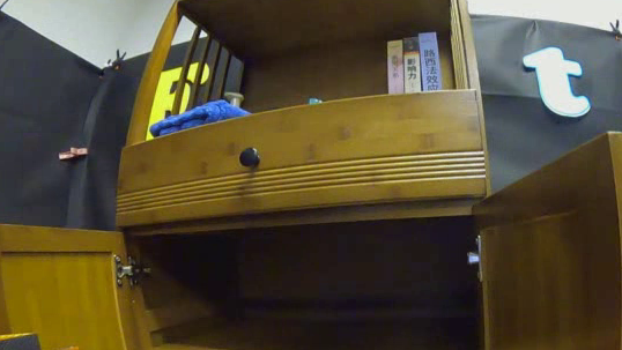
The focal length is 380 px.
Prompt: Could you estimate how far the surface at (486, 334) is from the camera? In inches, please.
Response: 12.7 in

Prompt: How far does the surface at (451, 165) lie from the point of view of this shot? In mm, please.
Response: 392 mm

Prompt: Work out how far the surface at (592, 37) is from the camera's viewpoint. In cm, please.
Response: 93.5 cm

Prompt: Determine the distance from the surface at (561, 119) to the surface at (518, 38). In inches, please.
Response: 13.7 in

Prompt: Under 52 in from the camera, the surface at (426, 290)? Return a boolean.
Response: True

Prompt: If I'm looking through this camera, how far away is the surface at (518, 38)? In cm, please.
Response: 98.7 cm

